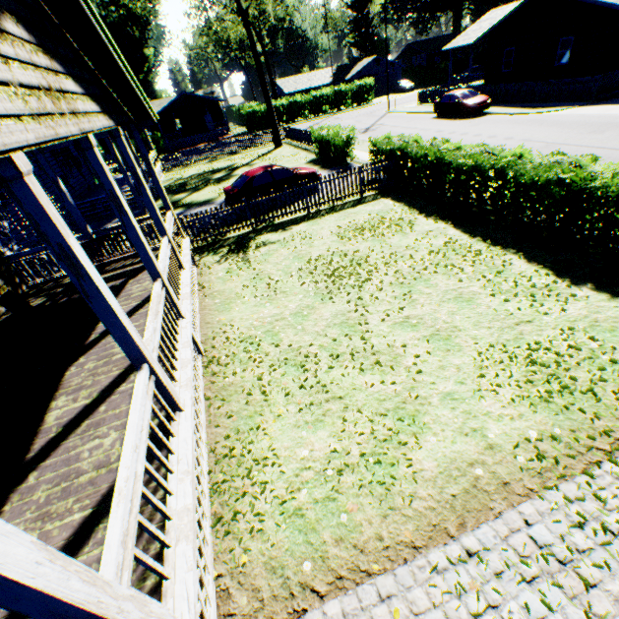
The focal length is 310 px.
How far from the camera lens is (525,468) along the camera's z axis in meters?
4.10

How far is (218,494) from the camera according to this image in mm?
4545

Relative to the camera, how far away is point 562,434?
14.3 feet

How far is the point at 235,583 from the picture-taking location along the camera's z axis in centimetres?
370

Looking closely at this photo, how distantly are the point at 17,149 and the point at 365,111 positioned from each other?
45809mm

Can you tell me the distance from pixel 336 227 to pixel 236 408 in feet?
26.3

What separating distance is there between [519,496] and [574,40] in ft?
106

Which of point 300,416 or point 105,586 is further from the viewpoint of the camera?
point 300,416

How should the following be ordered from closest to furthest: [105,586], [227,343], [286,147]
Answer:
[105,586]
[227,343]
[286,147]

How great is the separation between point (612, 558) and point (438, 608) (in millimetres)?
1892

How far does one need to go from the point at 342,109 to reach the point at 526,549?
185 feet

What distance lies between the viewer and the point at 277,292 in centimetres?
879

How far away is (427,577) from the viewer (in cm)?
343

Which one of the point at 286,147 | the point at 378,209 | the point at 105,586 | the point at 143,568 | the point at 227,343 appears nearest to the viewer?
the point at 105,586

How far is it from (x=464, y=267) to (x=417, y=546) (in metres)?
6.44

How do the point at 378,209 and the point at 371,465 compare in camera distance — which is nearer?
the point at 371,465

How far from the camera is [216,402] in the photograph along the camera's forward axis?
6.00m

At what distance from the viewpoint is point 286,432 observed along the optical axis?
5180mm

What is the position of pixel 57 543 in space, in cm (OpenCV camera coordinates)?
(-277, 258, 346)

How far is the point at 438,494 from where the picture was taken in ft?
13.3

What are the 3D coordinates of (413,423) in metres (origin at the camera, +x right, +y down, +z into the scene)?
(1.61, 1.76, 4.87)

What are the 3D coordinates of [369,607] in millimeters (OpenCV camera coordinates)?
(631, 3143, 3318)

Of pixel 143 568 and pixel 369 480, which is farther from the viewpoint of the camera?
pixel 369 480
